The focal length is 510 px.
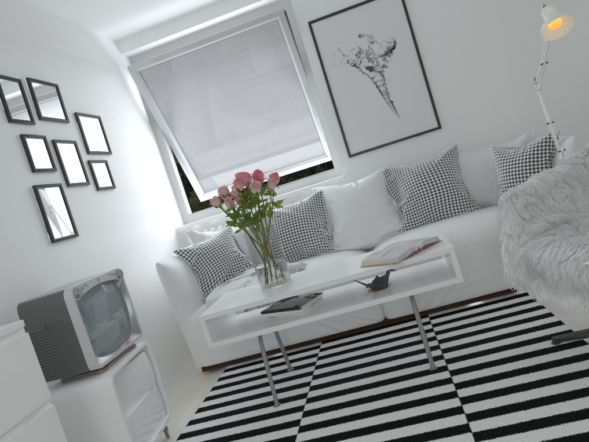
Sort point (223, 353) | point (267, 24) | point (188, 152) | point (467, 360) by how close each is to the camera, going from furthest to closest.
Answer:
point (188, 152) → point (267, 24) → point (223, 353) → point (467, 360)

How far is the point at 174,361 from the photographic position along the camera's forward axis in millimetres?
3500

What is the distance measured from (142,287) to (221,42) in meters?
1.94

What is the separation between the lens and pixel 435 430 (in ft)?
5.92

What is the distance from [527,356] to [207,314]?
1.41 meters

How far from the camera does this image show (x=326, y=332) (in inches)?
120

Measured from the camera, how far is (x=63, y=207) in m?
2.78

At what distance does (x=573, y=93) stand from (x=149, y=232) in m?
3.21

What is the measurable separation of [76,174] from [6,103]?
56cm

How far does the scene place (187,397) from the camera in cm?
293

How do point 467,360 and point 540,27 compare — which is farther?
point 540,27

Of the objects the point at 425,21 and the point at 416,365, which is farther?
the point at 425,21

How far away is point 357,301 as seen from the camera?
2.35 meters

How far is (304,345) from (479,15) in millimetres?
2652

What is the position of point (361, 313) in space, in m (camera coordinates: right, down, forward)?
(0.39, 0.54, 3.01)

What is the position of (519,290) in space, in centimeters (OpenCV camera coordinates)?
(90, 28, 206)

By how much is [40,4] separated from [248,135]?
1.81 meters

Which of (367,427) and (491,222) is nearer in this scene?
(367,427)

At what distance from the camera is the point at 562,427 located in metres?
1.60

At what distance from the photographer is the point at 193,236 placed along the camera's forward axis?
3653 millimetres

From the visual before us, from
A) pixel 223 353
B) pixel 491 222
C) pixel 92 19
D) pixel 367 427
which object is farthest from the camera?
pixel 92 19

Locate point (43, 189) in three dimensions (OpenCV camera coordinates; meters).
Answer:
(-1.30, -0.16, 2.66)

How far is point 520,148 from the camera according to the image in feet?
10.1
